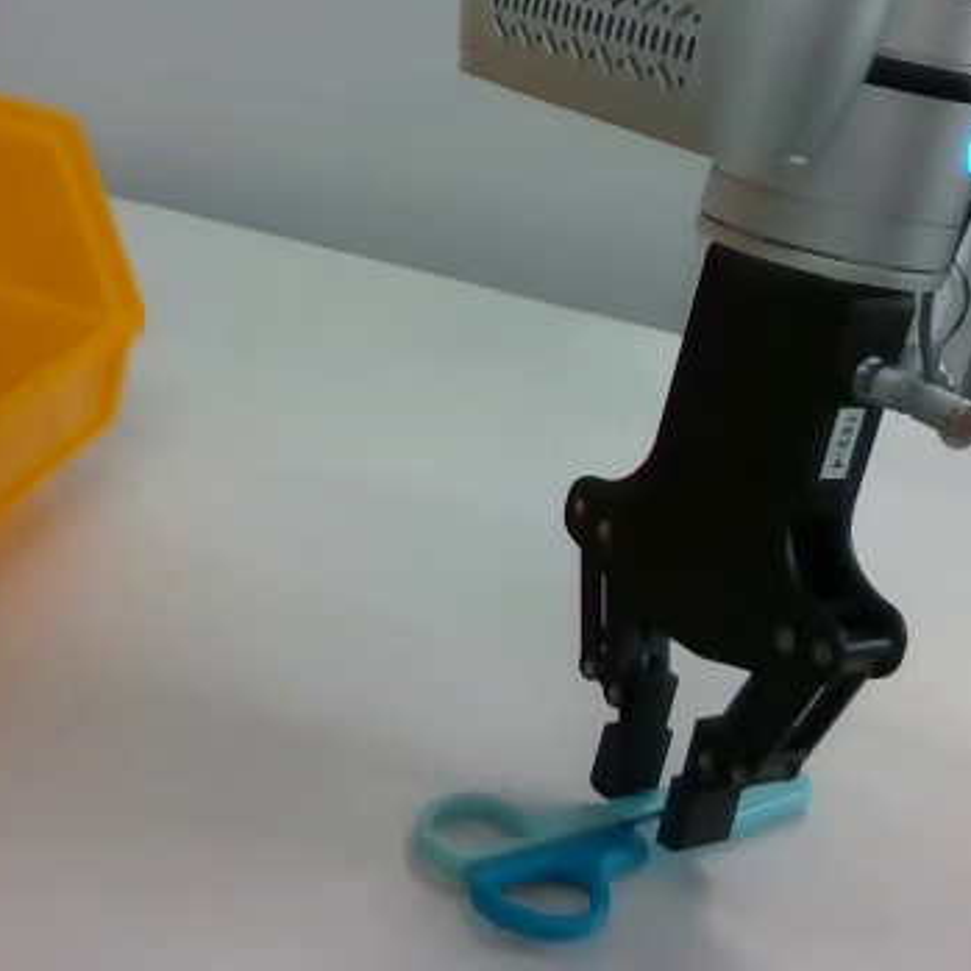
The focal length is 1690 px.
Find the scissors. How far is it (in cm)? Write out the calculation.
Pixel: (585, 847)
Endpoints: (430, 869), (641, 866)
Size in pixels = sqrt((641 - 430)^2 + (869 - 866)^2) = 211 px
Actual size: about 5.4 cm
Distance from the camera = focal length * actual size / size in pixels = 1690 * 5.4 / 211 = 43.3 cm
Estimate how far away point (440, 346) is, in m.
0.752
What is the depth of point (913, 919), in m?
0.430
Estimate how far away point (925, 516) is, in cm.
67.5
